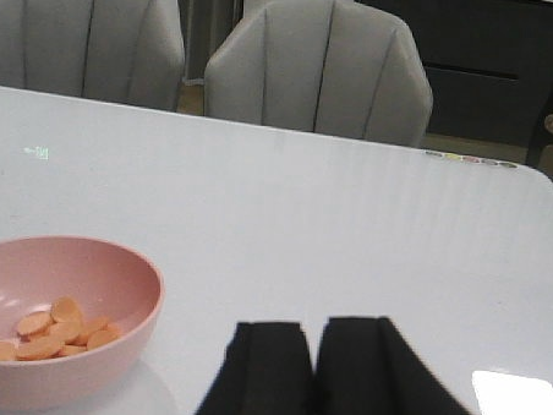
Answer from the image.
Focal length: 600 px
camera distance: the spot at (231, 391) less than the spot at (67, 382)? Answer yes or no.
yes
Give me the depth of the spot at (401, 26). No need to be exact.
50 inches
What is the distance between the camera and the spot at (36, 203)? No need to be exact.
23 inches
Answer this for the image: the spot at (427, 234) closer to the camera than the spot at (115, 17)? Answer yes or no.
yes
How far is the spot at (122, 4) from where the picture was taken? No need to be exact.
52 inches
